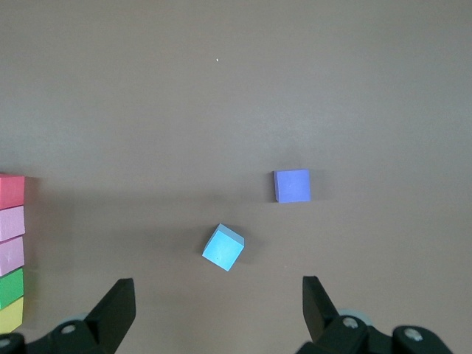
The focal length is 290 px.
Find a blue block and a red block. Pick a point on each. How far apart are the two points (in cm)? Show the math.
Blue block: at (225, 245), depth ≈ 54.4 cm
Red block: at (12, 184), depth ≈ 57.2 cm
Difference in the image plane ≈ 44.8 cm
Depth difference = 57.2 − 54.4 = 2.8 cm
Distance = √(difference in the image plane² + depth difference²) = √(44.8² + 2.8²) = 44.9 cm
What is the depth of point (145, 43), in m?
0.578
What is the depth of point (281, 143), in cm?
58.9
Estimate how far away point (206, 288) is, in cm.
61.1
